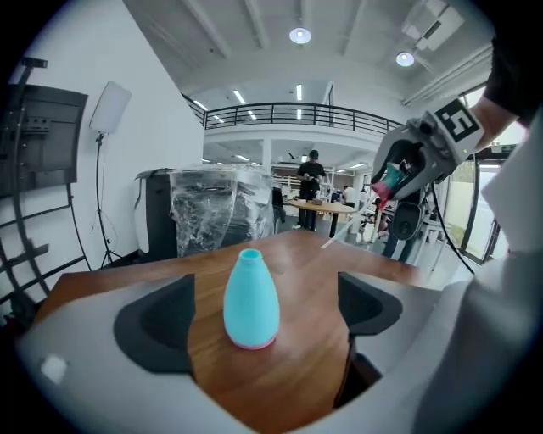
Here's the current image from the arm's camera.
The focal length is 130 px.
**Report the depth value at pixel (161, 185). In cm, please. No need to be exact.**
approximately 80 centimeters

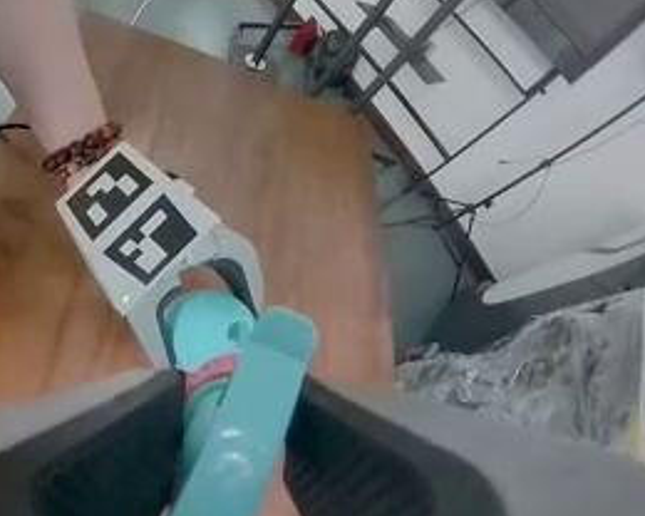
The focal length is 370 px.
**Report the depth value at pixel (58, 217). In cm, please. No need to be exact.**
approximately 35 centimeters

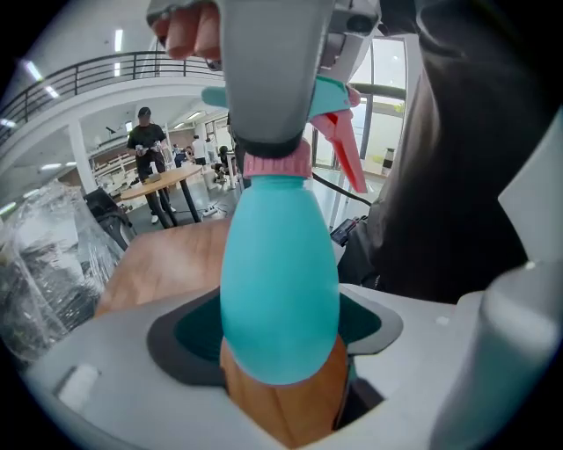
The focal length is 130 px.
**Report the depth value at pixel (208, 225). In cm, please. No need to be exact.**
approximately 41 centimeters

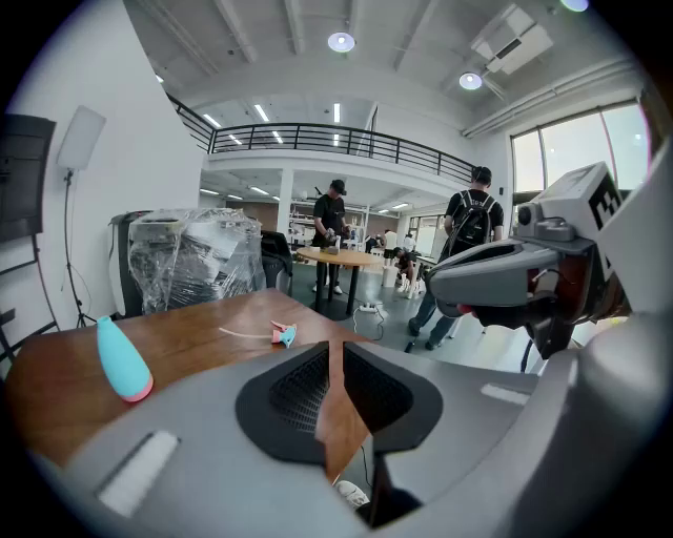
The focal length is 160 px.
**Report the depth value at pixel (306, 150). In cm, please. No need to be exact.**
approximately 315 centimeters

